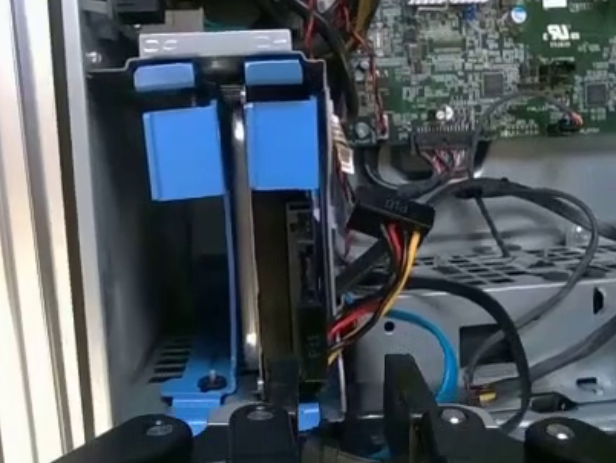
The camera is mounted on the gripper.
deeper of the spot at pixel <356, 109> and the spot at pixel <365, 456> ... the spot at pixel <356, 109>
farther object (the spot at pixel <480, 146> | the spot at pixel <86, 2>) ... the spot at pixel <480, 146>
distance camera to the spot at pixel <399, 391> ... 143mm
the spot at pixel <495, 348> z-depth ... 251mm
